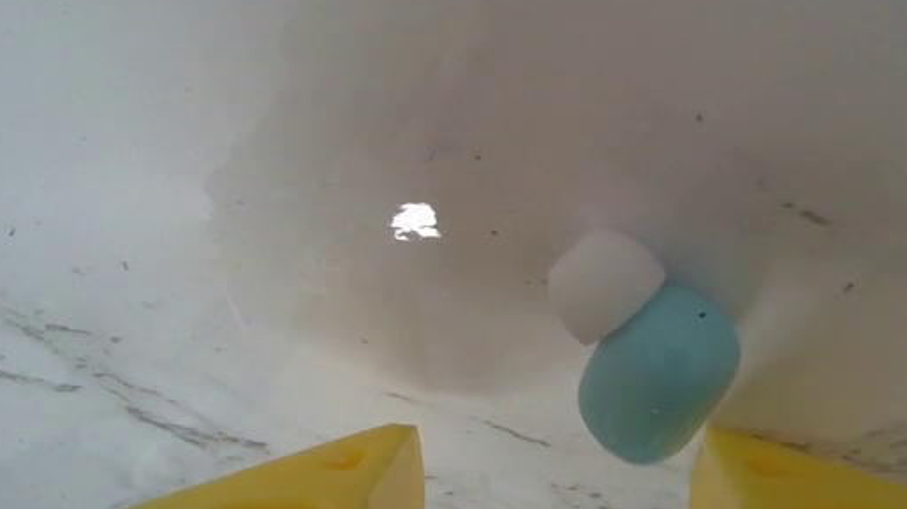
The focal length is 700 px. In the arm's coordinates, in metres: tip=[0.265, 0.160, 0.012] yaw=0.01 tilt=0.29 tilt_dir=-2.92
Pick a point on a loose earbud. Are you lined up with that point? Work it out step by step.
Loose earbud: pixel (603, 284)
Going straight down, the gripper lands at: (564, 430)
Offset right in the image ≈ 0.005 m
Offset up in the image ≈ 0.028 m
Image right, in the arm's axes = (cos(yaw), sin(yaw)) = (cos(0.01), sin(0.01)) = (1.000, 0.010)
Image up, in the arm's axes = (-sin(yaw), cos(yaw)) = (-0.010, 1.000)
Move = offset right × image right + offset up × image up = 0.005 × (1.000, 0.010) + 0.028 × (-0.010, 1.000) = (0.005, 0.028) m
New position = tip + move = (0.265, 0.160) + (0.005, 0.028) = (0.270, 0.188) m
Length of the move = √(0.005² + 0.028²) = 0.028 m
Lined up (within 0.02 m)? 0.028 ≥ 0.02, so no
